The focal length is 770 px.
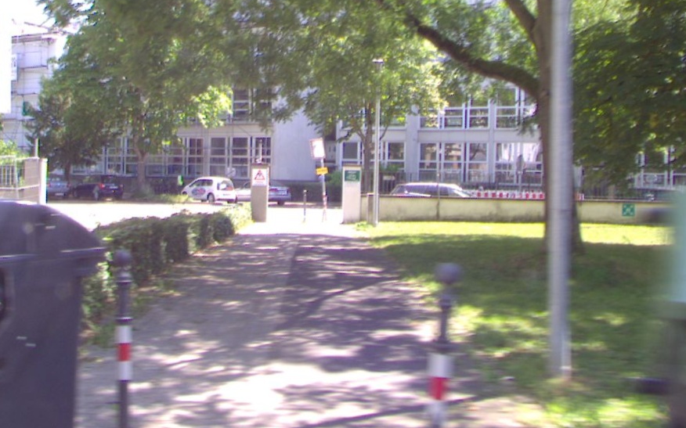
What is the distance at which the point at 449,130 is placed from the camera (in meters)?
56.4

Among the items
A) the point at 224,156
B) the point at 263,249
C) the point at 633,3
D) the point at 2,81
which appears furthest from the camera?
the point at 224,156

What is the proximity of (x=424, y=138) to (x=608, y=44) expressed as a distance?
41.6 metres

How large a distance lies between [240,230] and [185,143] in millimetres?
35659

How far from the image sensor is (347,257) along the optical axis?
13.3 m

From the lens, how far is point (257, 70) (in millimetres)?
17567

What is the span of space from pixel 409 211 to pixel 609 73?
31.9 feet

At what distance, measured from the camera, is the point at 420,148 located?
5739 cm

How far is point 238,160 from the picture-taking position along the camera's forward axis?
191ft

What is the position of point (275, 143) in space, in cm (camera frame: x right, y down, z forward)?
(-466, -462, 5214)

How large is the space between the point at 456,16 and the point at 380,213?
1192cm

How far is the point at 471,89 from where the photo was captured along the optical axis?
18.8 metres

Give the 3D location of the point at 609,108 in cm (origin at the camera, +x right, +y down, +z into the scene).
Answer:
(588, -227, 1771)

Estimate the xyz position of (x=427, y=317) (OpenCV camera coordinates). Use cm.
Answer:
(83, 99, 788)

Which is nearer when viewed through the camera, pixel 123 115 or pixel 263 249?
pixel 263 249

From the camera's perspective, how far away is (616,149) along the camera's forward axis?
17795 mm

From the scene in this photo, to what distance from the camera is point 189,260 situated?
474 inches

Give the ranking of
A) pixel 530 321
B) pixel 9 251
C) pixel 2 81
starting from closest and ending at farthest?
1. pixel 9 251
2. pixel 530 321
3. pixel 2 81

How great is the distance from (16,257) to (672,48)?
14.4 metres

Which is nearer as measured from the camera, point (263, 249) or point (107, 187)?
point (263, 249)

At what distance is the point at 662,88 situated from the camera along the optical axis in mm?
15952

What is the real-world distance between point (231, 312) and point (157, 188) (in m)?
46.0

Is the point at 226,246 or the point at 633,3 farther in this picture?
the point at 633,3
